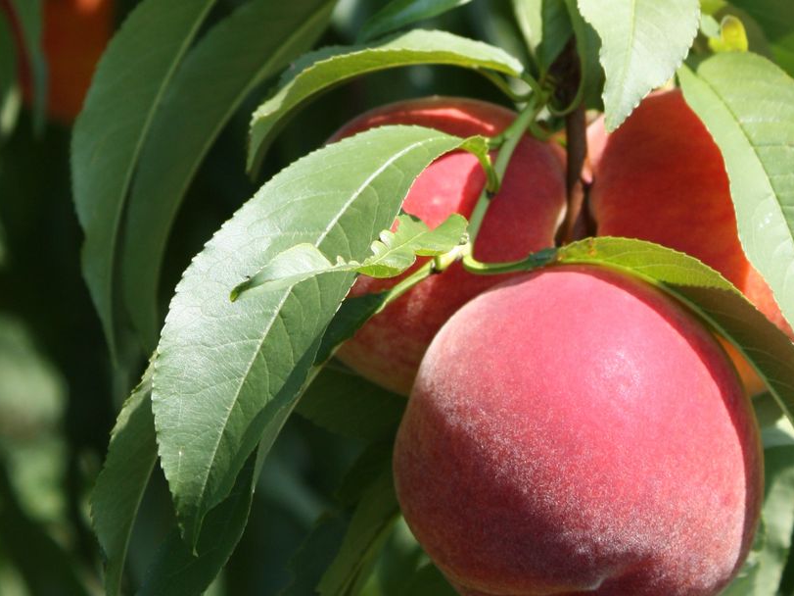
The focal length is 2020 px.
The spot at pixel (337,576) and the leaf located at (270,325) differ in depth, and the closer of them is the leaf located at (270,325).
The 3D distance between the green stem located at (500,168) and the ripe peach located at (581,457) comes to 2.6 inches.
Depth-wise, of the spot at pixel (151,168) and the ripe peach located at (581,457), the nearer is the ripe peach located at (581,457).
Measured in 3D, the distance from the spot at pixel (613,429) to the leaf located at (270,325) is 2.7 inches.
